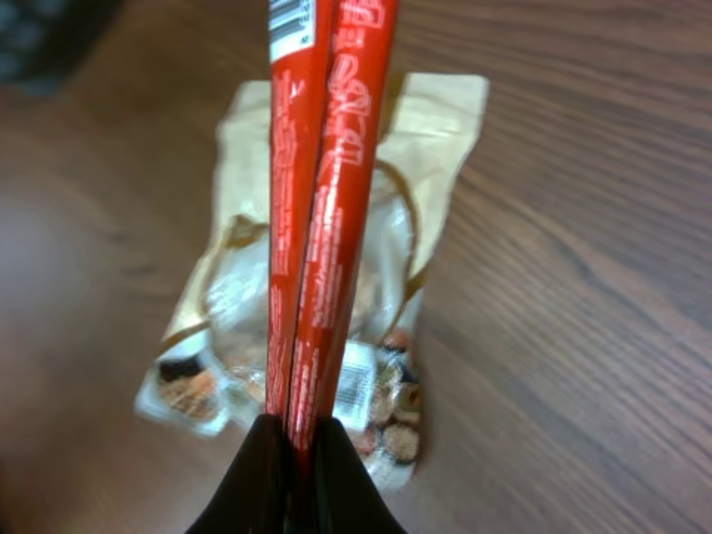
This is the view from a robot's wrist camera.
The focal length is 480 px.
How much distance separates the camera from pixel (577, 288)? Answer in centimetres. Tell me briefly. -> The range from the camera to pixel (577, 288) is 24.2 cm.
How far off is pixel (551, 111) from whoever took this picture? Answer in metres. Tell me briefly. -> The distance from the camera to pixel (551, 111) is 0.263 m.
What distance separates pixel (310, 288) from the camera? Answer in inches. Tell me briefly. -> Looking through the camera, pixel (310, 288) is about 3.0 in away.
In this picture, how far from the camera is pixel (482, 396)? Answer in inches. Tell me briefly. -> The distance between the lens and pixel (482, 396) is 9.6 in.
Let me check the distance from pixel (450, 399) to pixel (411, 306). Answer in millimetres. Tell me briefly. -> distance from pixel (450, 399) to pixel (411, 306) is roughly 50 mm
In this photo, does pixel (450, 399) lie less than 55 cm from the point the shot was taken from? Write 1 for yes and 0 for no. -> 1
